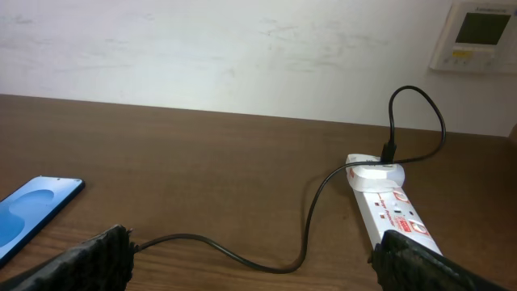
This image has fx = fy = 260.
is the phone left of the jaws yes
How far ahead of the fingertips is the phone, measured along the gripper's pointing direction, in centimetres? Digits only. 18.3
